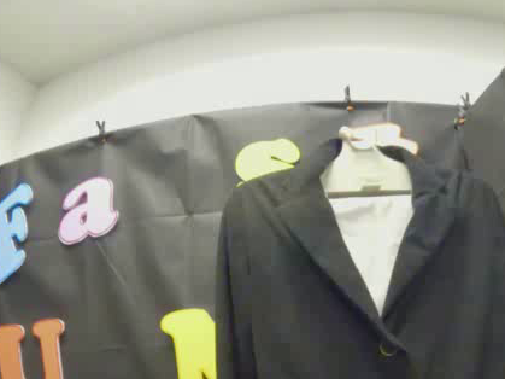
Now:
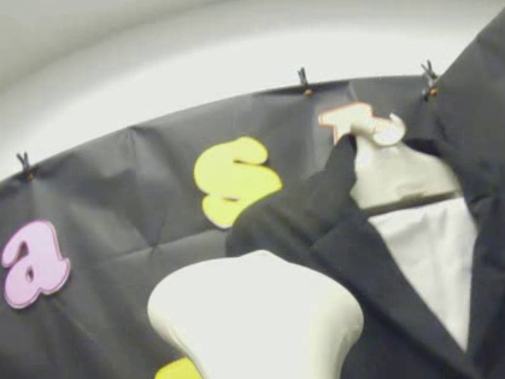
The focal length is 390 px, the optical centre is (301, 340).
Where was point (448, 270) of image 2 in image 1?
[382, 245]
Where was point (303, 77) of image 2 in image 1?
[347, 94]
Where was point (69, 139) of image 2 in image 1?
[141, 116]
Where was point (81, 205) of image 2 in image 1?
[140, 171]
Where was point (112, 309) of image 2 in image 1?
[143, 259]
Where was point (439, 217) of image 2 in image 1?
[385, 205]
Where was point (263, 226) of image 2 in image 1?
[251, 193]
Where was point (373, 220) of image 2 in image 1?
[331, 200]
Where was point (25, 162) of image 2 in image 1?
[102, 128]
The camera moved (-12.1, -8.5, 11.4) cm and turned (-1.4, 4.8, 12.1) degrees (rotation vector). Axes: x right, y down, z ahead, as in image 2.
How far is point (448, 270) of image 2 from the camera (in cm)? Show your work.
Match in image 1: (382, 245)
Lens distortion: too large to triangulate
Estimated depth ≈ 39.0 cm
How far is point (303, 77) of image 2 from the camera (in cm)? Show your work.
Match in image 1: (347, 94)
Lens distortion: too large to triangulate
Estimated depth ≈ 83.5 cm
